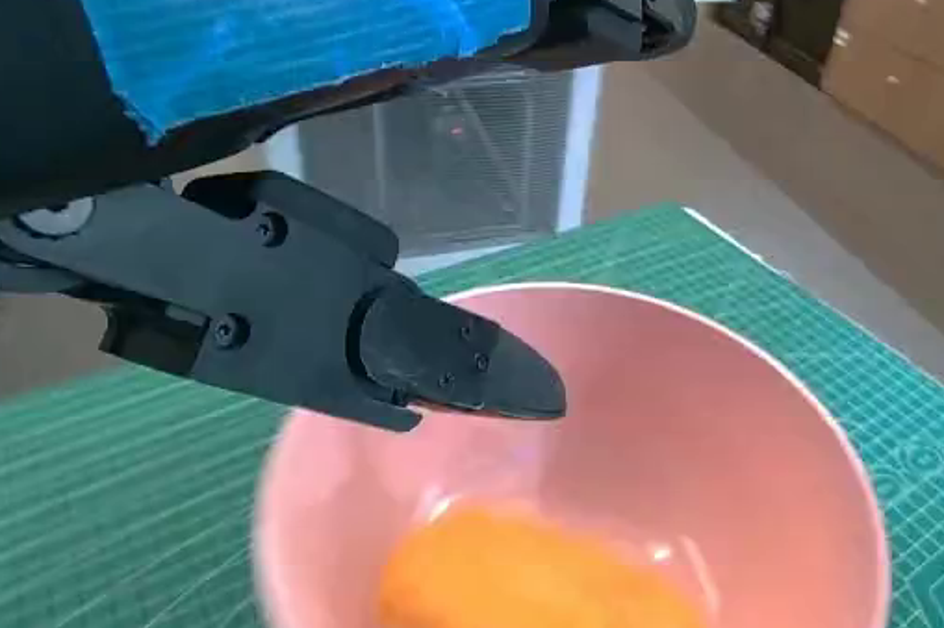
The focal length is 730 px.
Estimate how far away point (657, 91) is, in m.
2.585
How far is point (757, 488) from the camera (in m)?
0.277
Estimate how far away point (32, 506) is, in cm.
30.7
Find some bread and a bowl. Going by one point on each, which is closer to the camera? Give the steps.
Bread: pixel (542, 601), depth: about 23.9 cm
Bowl: pixel (774, 464), depth: about 27.2 cm
Comparison: 23.9 < 27.2
Closer to the camera: bread
